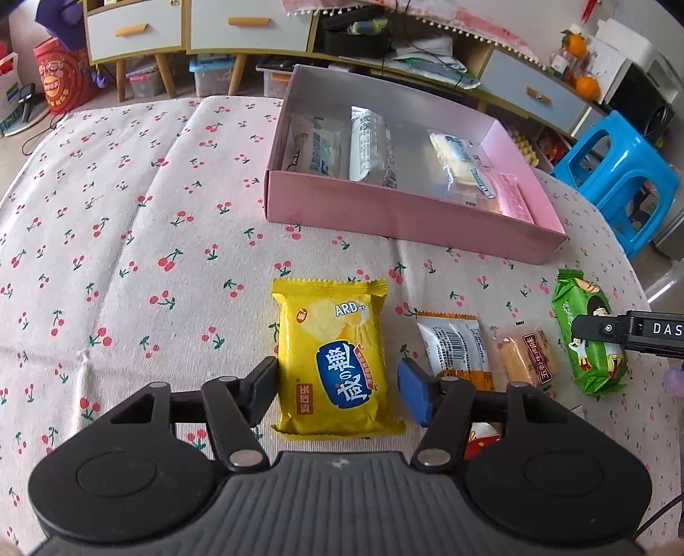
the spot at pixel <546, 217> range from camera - 24.6 centimeters
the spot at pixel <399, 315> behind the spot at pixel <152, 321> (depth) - 3.5 centimeters
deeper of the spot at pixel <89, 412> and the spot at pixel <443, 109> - the spot at pixel <443, 109>
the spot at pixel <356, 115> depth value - 26.4 centimeters
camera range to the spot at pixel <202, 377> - 15.1 centimeters
